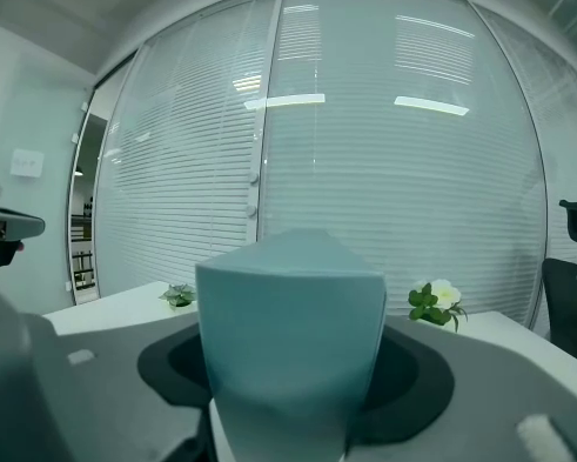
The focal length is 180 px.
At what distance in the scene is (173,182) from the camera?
597 mm

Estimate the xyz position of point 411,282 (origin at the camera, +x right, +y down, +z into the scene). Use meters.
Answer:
(0.336, 0.145, 0.420)

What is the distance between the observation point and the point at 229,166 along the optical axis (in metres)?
0.535

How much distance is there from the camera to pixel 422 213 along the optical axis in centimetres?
40.6

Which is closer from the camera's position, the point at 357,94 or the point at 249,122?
the point at 357,94

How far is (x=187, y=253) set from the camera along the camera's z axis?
0.584m

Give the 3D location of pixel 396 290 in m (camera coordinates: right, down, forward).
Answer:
(0.294, 0.167, 0.430)

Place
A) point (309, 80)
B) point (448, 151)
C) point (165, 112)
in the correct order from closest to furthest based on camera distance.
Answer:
point (448, 151) → point (309, 80) → point (165, 112)

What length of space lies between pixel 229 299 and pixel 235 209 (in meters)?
0.501

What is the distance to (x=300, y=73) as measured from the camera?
1.522ft

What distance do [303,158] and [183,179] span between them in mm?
442

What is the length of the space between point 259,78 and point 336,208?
0.538 m

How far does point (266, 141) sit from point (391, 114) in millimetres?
383

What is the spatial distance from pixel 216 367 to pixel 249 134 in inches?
23.16

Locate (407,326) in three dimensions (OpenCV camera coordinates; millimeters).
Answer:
(56, 46, 70)

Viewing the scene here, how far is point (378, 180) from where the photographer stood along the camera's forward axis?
43.0cm

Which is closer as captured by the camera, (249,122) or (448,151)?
(448,151)

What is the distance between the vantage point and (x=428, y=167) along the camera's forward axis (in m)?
0.394

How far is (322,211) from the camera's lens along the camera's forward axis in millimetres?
469

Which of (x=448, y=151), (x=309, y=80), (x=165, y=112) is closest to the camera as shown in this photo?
(x=448, y=151)

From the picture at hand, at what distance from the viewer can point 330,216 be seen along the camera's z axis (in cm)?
46.5

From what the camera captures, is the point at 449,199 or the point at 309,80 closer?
the point at 449,199

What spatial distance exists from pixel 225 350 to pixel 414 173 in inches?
21.29
